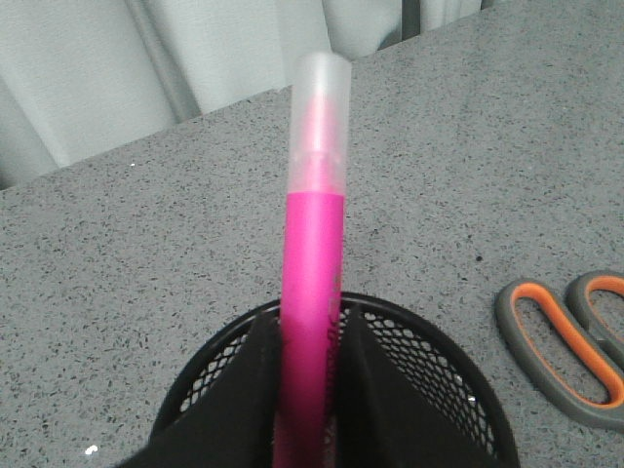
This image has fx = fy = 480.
Prompt: Which half of the picture would contain the scissors, right or left, after a flip that keeps the left and right edges where they are?
Response: right

Prompt: To hide the scissors, which half of the photo should you cover, the left or right?
Response: right

